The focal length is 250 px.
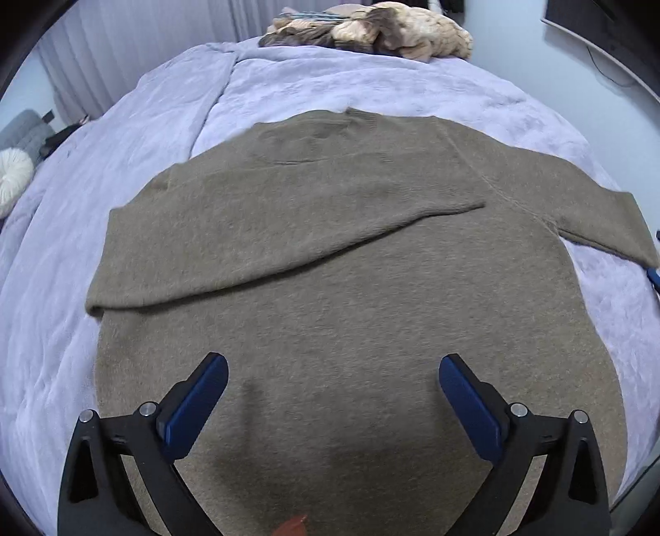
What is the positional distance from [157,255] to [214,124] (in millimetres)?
233

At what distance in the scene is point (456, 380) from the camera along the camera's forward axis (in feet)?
0.301

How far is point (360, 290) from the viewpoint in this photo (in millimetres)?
160

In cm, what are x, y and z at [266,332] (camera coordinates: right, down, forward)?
(-4.0, 3.1, 15.1)

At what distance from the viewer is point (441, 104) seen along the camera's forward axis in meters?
0.274

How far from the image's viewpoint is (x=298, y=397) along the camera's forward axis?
0.429ft

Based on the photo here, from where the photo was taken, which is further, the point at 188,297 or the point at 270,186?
the point at 270,186

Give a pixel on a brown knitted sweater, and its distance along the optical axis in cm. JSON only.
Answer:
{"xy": [338, 288], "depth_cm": 16.2}

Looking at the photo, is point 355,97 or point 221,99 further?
point 221,99

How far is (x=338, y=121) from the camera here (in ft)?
0.829

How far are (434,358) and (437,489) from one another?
0.259 ft

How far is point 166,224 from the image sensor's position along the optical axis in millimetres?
192

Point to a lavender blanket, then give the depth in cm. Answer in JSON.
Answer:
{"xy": [371, 83], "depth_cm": 29.6}

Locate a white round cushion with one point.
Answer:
(12, 177)

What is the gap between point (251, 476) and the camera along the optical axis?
0.353 ft

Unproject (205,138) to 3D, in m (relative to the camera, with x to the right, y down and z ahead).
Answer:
(-0.173, -0.196, 0.276)

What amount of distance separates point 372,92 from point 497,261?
0.946ft

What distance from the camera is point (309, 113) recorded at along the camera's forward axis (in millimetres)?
253

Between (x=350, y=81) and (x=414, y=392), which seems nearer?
(x=414, y=392)

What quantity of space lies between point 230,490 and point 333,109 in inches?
14.91
